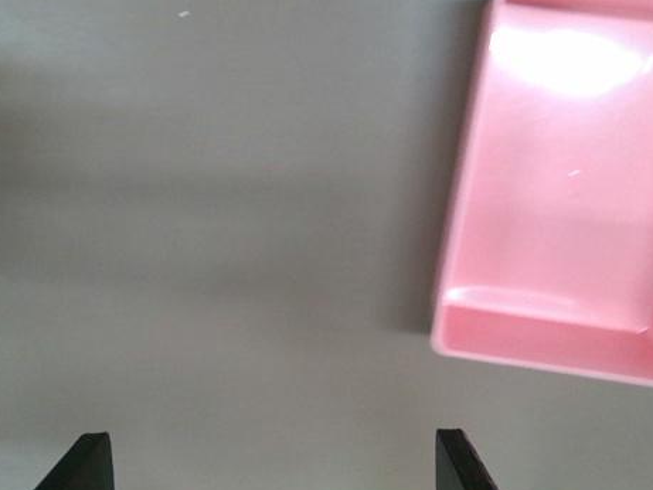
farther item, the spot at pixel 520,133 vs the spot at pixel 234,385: The spot at pixel 234,385.
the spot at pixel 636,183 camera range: 52.8 cm.
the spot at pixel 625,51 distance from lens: 50.0 cm.
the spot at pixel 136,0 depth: 52.5 cm.
